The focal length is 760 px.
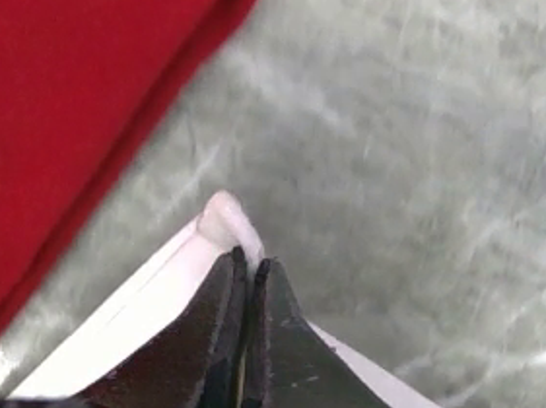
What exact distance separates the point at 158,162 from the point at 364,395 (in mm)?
124

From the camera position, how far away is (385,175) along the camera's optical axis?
205 millimetres

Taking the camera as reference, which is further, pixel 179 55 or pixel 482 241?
pixel 482 241

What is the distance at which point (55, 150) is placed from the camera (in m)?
0.16

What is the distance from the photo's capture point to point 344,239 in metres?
0.21

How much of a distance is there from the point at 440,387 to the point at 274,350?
131 mm

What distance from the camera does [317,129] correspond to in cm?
20.1

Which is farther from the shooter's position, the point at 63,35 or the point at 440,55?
the point at 440,55

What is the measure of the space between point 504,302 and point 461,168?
0.132 feet

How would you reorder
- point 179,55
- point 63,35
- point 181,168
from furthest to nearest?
point 181,168
point 179,55
point 63,35

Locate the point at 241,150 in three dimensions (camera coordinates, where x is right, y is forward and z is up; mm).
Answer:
(-8, 200, 14)

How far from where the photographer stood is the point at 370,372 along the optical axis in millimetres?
211

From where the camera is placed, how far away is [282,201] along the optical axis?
0.20 meters

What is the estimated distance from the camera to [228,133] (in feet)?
0.65

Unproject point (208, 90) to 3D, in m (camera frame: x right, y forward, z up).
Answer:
(-0.016, 0.197, 0.029)

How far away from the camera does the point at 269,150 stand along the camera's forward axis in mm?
200

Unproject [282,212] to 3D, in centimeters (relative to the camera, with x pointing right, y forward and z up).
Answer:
(0.3, 20.3, -0.2)

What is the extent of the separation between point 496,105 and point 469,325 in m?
0.06

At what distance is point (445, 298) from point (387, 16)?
0.258 ft

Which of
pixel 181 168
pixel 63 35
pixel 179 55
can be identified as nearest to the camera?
pixel 63 35

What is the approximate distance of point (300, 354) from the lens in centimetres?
9.6

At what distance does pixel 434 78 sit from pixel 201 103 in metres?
0.06

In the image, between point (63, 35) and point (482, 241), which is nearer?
point (63, 35)
